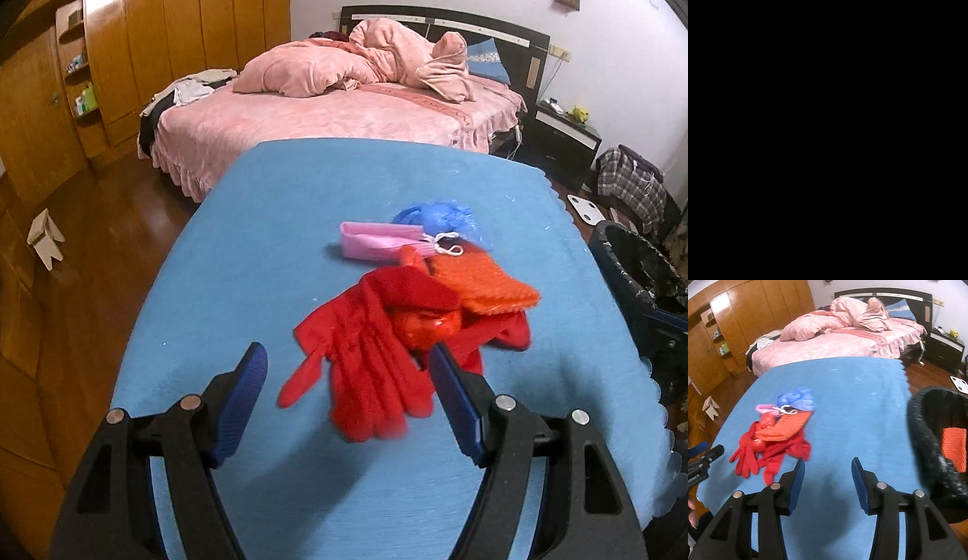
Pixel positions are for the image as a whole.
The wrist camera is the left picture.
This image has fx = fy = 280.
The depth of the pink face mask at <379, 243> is 0.244 m.
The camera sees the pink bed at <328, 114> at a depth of 0.709 m.
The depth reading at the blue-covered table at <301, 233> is 0.306 m.
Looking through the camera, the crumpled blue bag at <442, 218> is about 0.257 m away.
